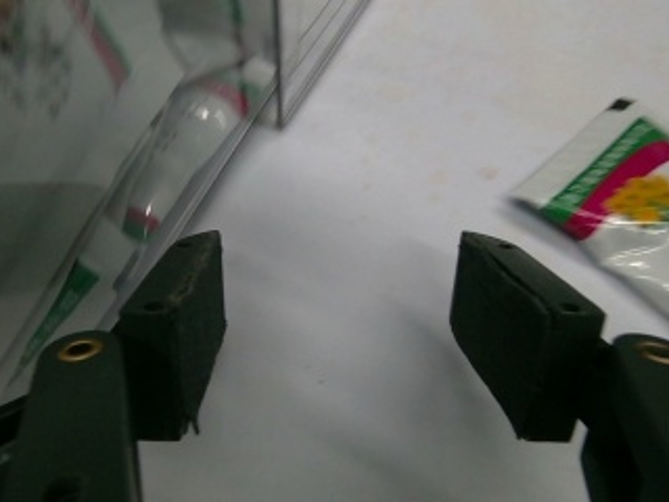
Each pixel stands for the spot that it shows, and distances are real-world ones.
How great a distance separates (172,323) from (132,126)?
42mm

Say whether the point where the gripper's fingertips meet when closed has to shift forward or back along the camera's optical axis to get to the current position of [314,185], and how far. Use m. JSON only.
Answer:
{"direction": "forward", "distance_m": 0.024}

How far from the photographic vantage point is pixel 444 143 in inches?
5.84

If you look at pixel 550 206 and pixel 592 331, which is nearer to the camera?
pixel 592 331

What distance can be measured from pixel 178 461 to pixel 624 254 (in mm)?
128

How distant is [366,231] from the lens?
0.426ft

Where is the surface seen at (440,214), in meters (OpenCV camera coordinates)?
(0.030, -0.011, 0.135)

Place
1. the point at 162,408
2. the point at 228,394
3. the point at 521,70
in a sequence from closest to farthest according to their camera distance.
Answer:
the point at 162,408, the point at 228,394, the point at 521,70

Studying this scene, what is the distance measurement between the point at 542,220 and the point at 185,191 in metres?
0.102

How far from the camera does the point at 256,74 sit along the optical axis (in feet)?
0.444

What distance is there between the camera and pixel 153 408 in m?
0.067

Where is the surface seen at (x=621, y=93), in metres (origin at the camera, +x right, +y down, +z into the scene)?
(0.100, -0.055, 0.166)

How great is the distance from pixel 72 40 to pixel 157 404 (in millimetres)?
55

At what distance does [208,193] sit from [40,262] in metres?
0.064

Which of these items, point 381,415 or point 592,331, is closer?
point 592,331

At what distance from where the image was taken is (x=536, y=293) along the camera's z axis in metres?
0.075

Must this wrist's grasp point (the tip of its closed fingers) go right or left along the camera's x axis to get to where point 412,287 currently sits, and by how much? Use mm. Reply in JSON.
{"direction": "right", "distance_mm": 20}

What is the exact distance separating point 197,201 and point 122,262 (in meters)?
0.035

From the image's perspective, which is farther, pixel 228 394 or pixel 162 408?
pixel 228 394

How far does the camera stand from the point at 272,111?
14.3 centimetres

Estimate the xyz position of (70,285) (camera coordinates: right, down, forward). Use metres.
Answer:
(-0.050, 0.007, 0.082)

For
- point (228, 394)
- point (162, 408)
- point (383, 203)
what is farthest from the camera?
point (383, 203)

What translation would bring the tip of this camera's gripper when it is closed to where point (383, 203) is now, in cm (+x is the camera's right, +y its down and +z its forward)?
(1.3, -2.0, 2.2)

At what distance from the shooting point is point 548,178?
143 mm

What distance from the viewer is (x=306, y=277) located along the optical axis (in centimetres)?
12.1

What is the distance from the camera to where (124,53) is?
7.5 cm

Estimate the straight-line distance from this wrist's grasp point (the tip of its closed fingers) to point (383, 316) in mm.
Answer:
16
